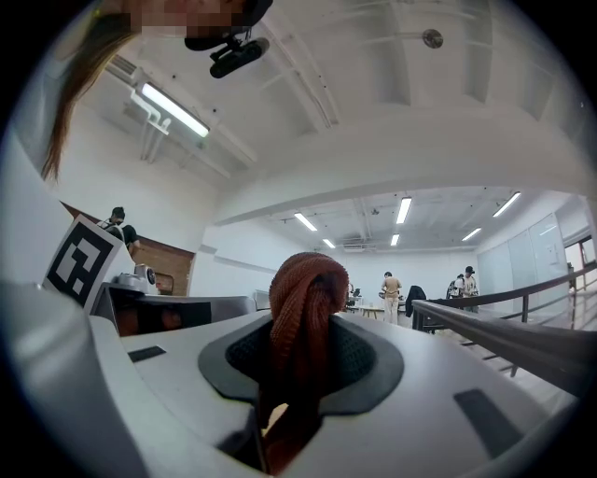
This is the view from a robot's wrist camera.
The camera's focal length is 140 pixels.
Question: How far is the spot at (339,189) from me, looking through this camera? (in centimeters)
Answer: roughly 155.9 centimeters

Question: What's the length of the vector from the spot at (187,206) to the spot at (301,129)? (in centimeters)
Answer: roughly 302.7 centimeters

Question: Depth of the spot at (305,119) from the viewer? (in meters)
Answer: roughly 1.947 meters

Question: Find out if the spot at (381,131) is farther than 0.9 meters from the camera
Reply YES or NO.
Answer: YES

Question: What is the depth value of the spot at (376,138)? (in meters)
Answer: roughly 1.456 meters

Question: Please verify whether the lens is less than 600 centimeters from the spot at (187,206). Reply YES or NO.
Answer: YES

